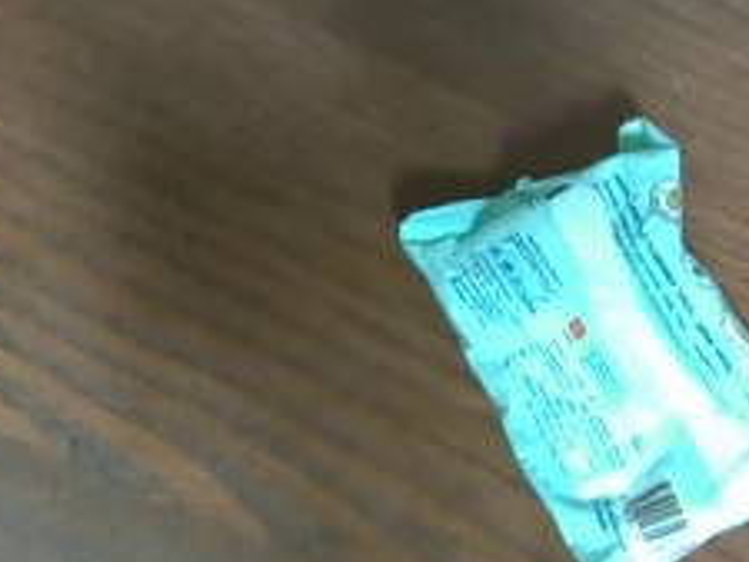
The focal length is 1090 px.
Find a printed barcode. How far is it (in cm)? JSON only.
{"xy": [657, 507], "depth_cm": 27.2}
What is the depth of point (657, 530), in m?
0.271
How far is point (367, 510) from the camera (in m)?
0.299
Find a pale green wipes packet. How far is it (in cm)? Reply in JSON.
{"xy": [664, 433], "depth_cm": 27.3}
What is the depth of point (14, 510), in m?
0.291
